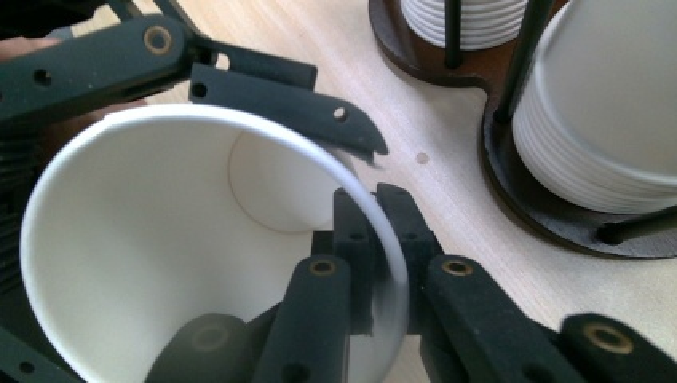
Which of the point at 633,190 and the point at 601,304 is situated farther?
the point at 601,304

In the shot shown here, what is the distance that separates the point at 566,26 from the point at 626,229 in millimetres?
74

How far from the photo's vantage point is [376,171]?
0.596ft

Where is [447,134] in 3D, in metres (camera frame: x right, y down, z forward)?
(0.056, -0.028, 0.176)

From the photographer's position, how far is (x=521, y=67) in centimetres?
12.1

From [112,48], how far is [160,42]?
10 millimetres

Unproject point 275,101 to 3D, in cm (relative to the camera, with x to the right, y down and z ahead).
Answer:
(-1.1, -1.6, 6.3)

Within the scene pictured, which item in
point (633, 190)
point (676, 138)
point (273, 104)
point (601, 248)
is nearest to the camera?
point (273, 104)

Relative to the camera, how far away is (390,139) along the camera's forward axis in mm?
184

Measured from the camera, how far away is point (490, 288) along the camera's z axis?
0.062 meters

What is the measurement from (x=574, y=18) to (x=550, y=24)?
1.8 cm

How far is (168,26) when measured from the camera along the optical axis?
0.233ft

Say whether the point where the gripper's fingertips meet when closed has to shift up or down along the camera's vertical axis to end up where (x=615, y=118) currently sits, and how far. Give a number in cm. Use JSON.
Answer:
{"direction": "up", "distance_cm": 2.6}

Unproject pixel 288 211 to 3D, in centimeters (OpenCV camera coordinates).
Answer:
(-2.3, 1.0, 16.4)

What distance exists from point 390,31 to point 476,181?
9.4 centimetres

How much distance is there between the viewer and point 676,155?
0.090 metres

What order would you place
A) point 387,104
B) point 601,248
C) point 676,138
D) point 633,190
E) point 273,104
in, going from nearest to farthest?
point 273,104 → point 676,138 → point 633,190 → point 601,248 → point 387,104

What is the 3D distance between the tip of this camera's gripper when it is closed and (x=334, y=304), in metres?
0.056

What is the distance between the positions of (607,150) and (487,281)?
2.81 inches

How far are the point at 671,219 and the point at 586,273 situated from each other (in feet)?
0.171

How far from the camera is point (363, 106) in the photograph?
0.193 meters

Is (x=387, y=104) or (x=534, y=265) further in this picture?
(x=387, y=104)

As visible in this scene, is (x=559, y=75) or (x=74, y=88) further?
(x=559, y=75)

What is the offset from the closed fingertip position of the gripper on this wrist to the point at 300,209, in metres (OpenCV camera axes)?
(-0.026, 0.002, 0.053)

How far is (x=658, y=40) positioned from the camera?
0.071 metres

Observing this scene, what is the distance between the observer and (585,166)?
11.3 cm

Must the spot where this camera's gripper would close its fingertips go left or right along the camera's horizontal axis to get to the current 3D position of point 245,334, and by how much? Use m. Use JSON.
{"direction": "left", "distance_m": 0.023}
